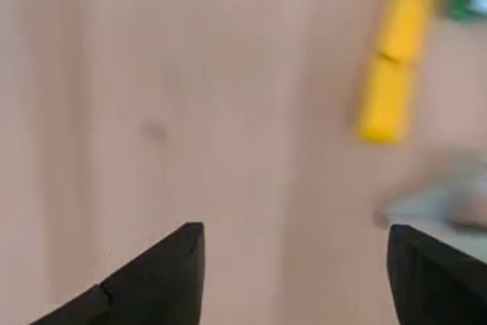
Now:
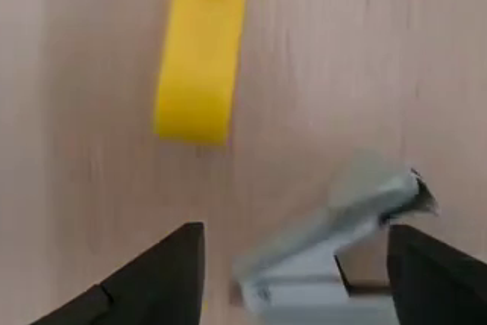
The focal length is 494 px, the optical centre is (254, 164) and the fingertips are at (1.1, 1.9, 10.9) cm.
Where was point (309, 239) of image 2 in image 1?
[430, 195]
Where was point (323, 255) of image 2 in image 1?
[437, 206]
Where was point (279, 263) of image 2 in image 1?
[411, 208]
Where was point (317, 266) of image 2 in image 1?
[433, 211]
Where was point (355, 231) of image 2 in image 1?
[455, 194]
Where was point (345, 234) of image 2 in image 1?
[449, 195]
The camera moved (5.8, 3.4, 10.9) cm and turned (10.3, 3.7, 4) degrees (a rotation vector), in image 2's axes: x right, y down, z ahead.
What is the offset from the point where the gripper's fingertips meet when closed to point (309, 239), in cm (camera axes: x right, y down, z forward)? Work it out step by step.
Match in image 1: (430, 195)
Lens distortion: small
Corrected for the turn = (430, 195) rotated by (-10.3, -3.7, -4) degrees = (404, 273)
Shift in x = 404 - 309 = 95 px
Pixels from centre = 404 - 254 = 150 px
Depth = (focal length * move right - pixels from centre * move ahead) / shift = (494 * 5.8 - 150 * 10.9) / 95 = (2865.2 - 1635) / 95 = 1230.2 / 95 = 12.9 cm
Right of the camera = (x - centre x) * depth / focal length = (309 - 254) * 12.9 / 494 = 1.4 cm
Down from the camera = (y - centre y) * depth / focal length = (239 - 164) * 12.9 / 494 = 2.0 cm
From the fingertips = (right, down, depth) - fingertips = (1.4, 2.0, 12.9) - (1.1, 1.9, 10.9) = (0.3, 0.1, 2.0) cm
Is that point where the fingertips would close? no
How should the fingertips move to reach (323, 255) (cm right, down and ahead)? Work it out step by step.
Match in image 1: (437, 206)
Lens distortion: small
Corrected for the turn = (437, 206) rotated by (-10.3, -3.7, -4) degrees = (412, 284)
Shift in x = 412 - 323 = 89 px
Pixels from centre = 412 - 254 = 158 px
Depth = (focal length * move right - pixels from centre * move ahead) / shift = (494 * 5.8 - 158 * 10.9) / 89 = (2865.2 - 1722.2) / 89 = 1143 / 89 = 12.8 cm
Right of the camera = (x - centre x) * depth / focal length = (323 - 254) * 12.8 / 494 = 1.8 cm
Down from the camera = (y - centre y) * depth / focal length = (255 - 164) * 12.8 / 494 = 2.4 cm
From the fingertips = (right, down, depth) - fingertips = (1.8, 2.4, 12.8) - (1.1, 1.9, 10.9) = (0.7, 0.5, 1.9) cm
Is that point where the fingertips would close? no
